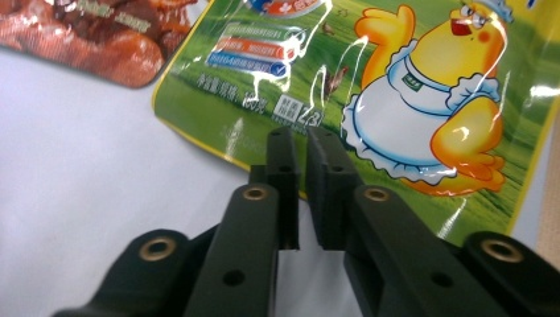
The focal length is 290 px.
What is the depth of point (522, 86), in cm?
11.6
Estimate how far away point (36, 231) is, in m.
0.105
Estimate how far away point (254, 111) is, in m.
0.113
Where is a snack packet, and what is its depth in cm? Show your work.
Position in the image: (424, 77)
Edges: (165, 122), (550, 122)
Span in pixels = 550 − 165 = 385 px
Actual span ≈ 15.9 cm
Depth = focal length × actual span ÷ span in pixels = 290 × 15.9 ÷ 385 = 12.0 cm
